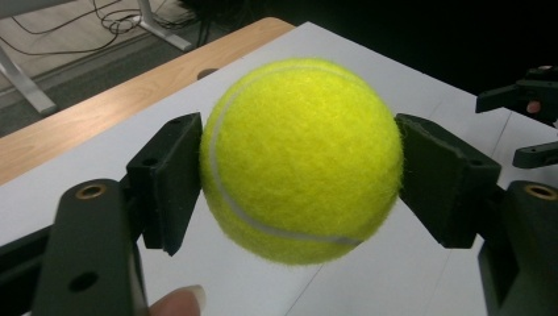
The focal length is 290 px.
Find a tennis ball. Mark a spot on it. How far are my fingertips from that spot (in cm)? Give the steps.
Where the fingertips would meet: pixel (291, 145), depth: about 10.8 cm
Tennis ball: pixel (302, 159), depth: about 8.1 cm
Forward = object depth - fingertip depth = 8.1 - 10.8 = -2.7 cm
Right of the fingertips: about 0.2 cm
Down from the fingertips: about 0.5 cm
Distance = sqrt(forward^2 + right^2 + down^2) = sqrt((-2.7)^2 + 0.2^2 + 0.5^2) = 2.8 cm
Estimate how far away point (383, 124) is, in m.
0.091
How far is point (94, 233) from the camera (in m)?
0.060
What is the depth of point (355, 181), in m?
0.084
